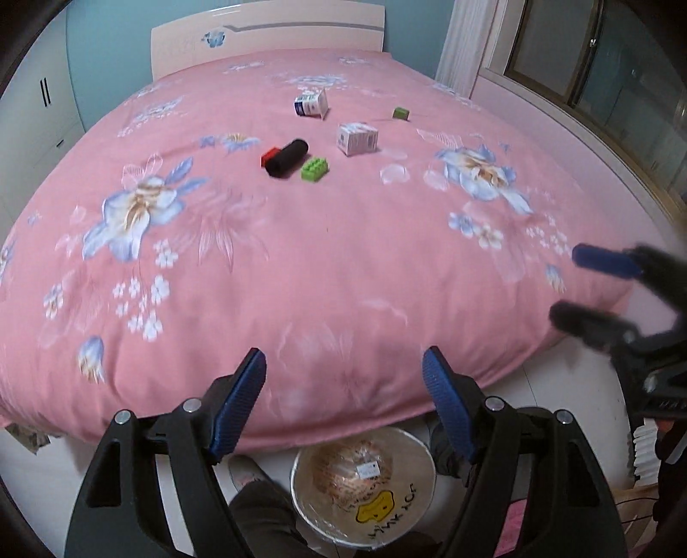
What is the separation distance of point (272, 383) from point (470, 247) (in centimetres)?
26.9

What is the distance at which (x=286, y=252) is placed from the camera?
0.267 metres

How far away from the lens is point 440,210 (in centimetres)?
32.9

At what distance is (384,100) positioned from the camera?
617mm

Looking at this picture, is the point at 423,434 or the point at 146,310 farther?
the point at 423,434

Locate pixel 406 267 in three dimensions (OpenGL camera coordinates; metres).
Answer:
(0.063, 0.018, -0.271)

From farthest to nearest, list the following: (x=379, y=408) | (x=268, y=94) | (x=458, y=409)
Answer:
(x=268, y=94), (x=379, y=408), (x=458, y=409)

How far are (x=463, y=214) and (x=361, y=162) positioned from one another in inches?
7.13

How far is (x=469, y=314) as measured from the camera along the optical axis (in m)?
0.260

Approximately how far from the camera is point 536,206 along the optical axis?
0.403 m

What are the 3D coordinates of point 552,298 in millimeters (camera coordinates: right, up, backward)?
(295, -20, -291)

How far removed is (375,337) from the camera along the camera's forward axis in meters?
0.236

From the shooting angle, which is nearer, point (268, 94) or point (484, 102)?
point (268, 94)

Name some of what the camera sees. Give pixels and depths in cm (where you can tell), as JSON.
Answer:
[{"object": "small green block", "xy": [400, 113], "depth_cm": 50.9}, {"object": "headboard", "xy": [266, 36]}, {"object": "white floor", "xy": [590, 386]}, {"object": "window", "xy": [601, 59]}, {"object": "green toy brick", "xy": [314, 169], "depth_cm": 34.5}, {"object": "clear bag", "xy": [363, 485]}]

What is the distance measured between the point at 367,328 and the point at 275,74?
45.13 inches

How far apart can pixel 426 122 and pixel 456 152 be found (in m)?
0.152

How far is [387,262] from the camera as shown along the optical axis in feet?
0.890

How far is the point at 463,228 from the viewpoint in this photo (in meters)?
0.312
